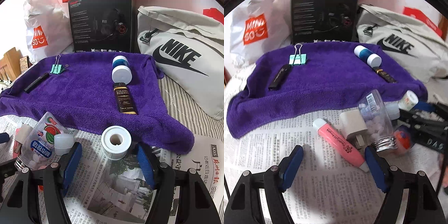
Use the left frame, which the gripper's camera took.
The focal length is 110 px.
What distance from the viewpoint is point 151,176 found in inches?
2.54

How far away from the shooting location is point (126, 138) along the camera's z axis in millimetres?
95

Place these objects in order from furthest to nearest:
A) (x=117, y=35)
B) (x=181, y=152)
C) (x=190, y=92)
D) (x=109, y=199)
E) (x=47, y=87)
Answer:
(x=117, y=35) → (x=47, y=87) → (x=190, y=92) → (x=181, y=152) → (x=109, y=199)

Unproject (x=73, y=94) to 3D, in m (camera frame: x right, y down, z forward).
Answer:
(-0.068, -0.031, 0.178)

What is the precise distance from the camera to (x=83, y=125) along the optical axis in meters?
0.121

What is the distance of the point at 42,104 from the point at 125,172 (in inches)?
5.21

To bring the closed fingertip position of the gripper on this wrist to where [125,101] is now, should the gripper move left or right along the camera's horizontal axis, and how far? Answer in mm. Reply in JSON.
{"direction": "right", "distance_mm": 22}

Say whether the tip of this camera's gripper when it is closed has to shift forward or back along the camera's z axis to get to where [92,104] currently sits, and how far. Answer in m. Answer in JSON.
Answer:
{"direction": "forward", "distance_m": 0.034}

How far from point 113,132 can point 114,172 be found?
0.147ft

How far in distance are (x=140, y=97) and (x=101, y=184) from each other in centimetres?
14.0

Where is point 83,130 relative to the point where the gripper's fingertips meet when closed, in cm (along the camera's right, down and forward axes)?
(-3.4, -2.0, 0.3)

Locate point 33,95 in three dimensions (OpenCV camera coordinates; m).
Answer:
(-0.176, -0.040, 0.188)

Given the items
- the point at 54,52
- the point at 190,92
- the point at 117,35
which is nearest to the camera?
the point at 190,92

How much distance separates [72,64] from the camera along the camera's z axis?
0.268 m

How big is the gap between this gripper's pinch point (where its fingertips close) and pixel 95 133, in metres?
0.024

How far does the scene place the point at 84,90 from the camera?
0.187 meters

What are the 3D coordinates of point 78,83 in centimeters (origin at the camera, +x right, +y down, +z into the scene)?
(-6.7, -5.9, 20.2)

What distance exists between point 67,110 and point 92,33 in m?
0.303

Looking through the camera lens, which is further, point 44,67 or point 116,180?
point 44,67

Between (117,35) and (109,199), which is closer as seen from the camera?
(109,199)

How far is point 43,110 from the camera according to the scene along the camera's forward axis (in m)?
0.118

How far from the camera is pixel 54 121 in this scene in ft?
0.371

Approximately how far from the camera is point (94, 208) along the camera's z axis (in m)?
0.072

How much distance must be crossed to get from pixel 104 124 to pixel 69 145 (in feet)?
0.147

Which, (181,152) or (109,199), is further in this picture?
(181,152)

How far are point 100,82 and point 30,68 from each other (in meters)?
0.237

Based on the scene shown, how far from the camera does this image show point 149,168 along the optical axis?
0.237 feet
